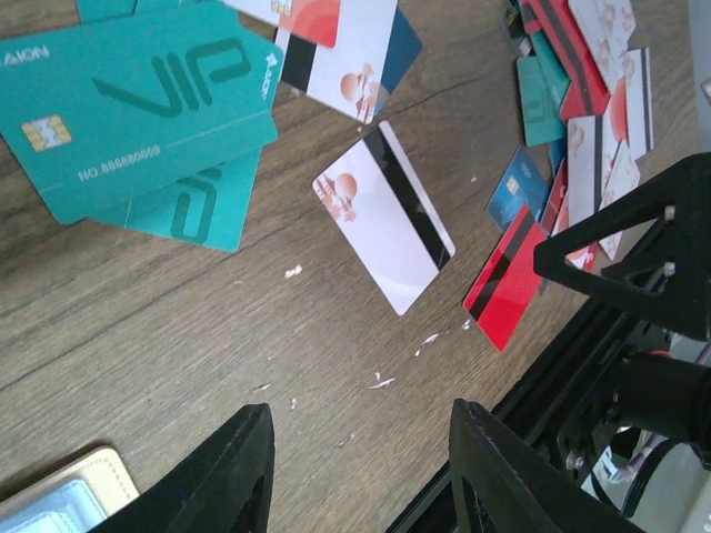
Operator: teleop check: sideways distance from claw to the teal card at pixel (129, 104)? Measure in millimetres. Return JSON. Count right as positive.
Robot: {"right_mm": -80}
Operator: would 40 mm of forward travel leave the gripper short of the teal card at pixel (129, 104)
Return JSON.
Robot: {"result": true}
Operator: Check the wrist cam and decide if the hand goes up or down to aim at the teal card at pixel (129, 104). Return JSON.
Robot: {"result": "up"}
